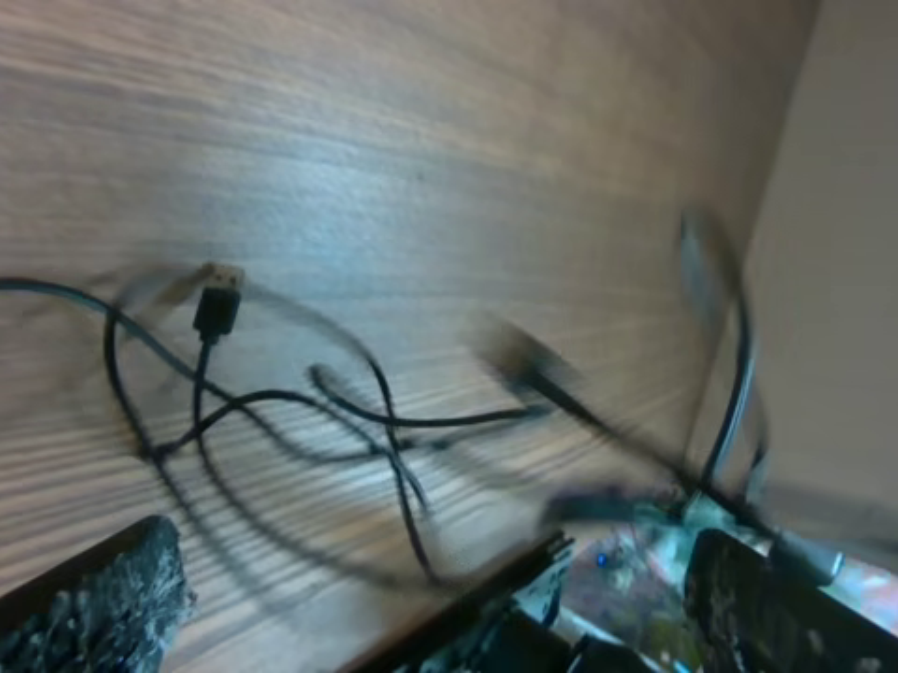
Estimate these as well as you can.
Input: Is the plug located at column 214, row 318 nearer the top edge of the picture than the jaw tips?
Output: yes
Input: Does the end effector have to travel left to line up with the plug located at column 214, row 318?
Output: yes
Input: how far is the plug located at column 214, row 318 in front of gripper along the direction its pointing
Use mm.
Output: around 163 millimeters
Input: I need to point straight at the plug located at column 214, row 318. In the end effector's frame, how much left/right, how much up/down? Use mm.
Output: left 96 millimeters, then down 33 millimeters
